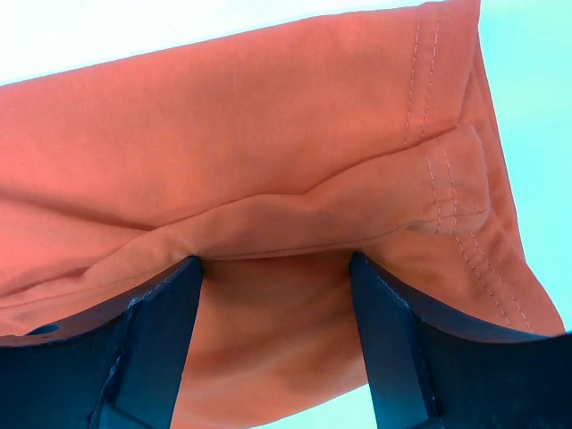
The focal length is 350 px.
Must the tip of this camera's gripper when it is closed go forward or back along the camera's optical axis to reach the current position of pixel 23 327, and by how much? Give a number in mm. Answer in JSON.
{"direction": "forward", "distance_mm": 21}

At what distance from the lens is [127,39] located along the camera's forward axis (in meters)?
0.135

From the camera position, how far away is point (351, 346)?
0.527 feet

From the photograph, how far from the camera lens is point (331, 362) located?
16.4 centimetres

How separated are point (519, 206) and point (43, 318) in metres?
0.220

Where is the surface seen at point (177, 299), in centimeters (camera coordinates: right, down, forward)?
(-3.6, 2.7, 11.5)

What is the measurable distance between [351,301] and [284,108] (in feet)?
0.287

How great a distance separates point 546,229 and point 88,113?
193 millimetres

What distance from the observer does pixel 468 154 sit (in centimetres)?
13.6

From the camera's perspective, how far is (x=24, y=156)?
0.478 ft

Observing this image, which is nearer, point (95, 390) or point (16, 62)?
point (95, 390)

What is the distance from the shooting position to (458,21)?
4.79 inches

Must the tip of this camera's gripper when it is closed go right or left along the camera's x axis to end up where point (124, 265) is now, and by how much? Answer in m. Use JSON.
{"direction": "left", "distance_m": 0.067}

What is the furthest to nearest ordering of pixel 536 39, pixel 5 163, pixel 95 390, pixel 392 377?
pixel 5 163 → pixel 536 39 → pixel 392 377 → pixel 95 390

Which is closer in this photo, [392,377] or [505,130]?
[392,377]

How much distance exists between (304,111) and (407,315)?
8.8cm

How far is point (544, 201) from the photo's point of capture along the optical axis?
0.460ft

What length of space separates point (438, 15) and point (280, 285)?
4.74 inches

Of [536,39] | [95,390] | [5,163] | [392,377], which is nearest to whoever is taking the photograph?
[95,390]

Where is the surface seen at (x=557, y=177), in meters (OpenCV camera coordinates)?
(0.106, -0.016, 0.137)

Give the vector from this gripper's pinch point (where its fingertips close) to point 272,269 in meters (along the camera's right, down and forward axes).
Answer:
(-0.002, 0.004, 0.006)

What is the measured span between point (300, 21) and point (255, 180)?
0.062 meters

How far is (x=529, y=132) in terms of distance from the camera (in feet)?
0.439

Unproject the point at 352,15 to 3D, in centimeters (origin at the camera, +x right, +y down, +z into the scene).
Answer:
(2.3, -7.2, 12.5)

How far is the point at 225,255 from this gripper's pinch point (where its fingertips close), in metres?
0.022

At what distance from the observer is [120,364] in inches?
3.04

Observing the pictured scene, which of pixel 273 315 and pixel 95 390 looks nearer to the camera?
pixel 95 390
